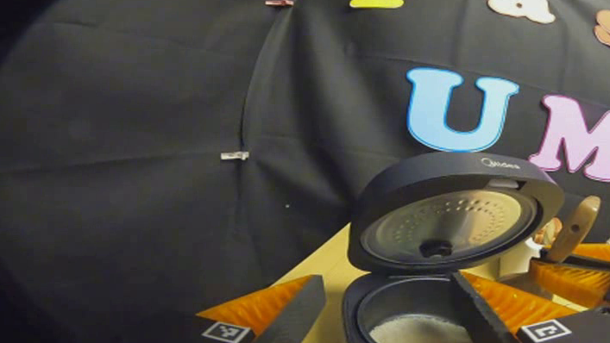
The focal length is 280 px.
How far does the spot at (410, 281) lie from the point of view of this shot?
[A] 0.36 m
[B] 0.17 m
[A]

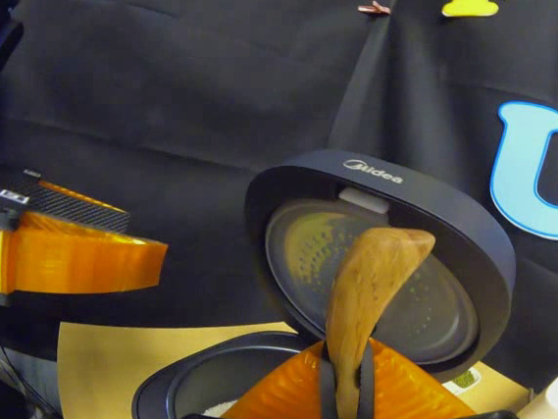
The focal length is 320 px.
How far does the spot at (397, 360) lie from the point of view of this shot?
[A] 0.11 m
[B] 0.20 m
[A]

